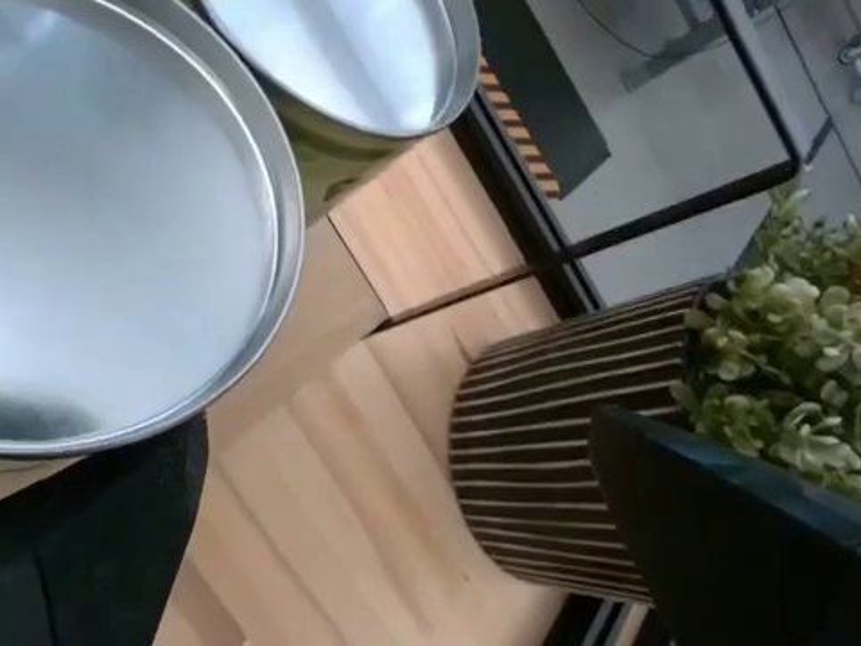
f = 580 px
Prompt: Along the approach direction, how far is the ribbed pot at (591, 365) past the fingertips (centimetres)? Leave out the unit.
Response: 11.5

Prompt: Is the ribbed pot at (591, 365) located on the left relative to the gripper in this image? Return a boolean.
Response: False

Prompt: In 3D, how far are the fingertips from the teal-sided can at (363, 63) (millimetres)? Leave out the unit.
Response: 68

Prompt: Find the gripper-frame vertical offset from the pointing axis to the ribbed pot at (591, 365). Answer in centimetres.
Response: 3.9 down

